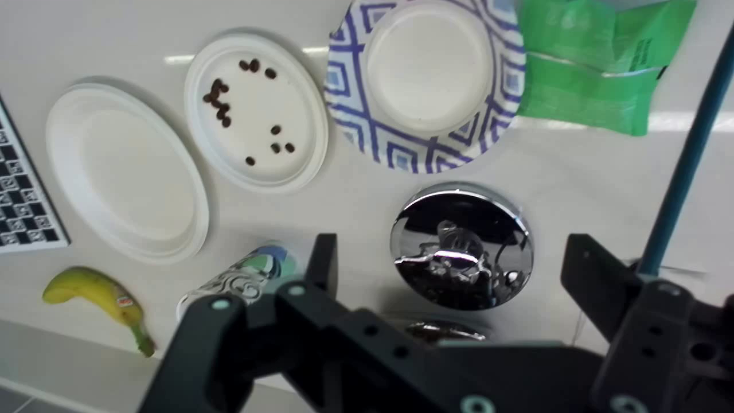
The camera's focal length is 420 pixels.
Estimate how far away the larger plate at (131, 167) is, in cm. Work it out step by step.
Real size ≈ 22.6 cm
Edge pixels: (63, 95), (193, 255)
Size in pixels = √((193 - 63)² + (255 - 95)²) = 206 px
Distance = focal length × real size / size in pixels = 420 × 22.6 / 206 = 46.1 cm
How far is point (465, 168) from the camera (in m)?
0.36
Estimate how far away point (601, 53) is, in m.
0.27
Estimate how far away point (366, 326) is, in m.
0.09
